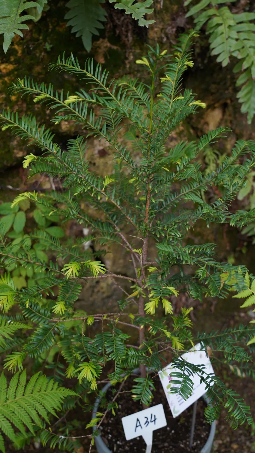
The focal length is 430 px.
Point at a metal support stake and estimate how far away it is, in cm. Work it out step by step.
Location: (193, 424)
Edges: (190, 448), (195, 401)
Span in pixels = sqrt((195 - 190)^2 + (448 - 401)^2) = 47 px
True span ≈ 7.7 cm
Distance = focal length * true span / span in pixels = 430 * 7.7 / 47 = 70.4 cm
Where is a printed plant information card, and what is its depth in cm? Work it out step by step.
Location: (197, 387)
Edges: (171, 411), (200, 345)
Span in pixels = sqrt((200 - 171)^2 + (411 - 345)^2) = 72 px
True span ≈ 11.2 cm
Distance = focal length * true span / span in pixels = 430 * 11.2 / 72 = 66.9 cm
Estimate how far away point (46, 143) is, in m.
0.568
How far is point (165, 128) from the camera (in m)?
0.522
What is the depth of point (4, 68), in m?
0.749
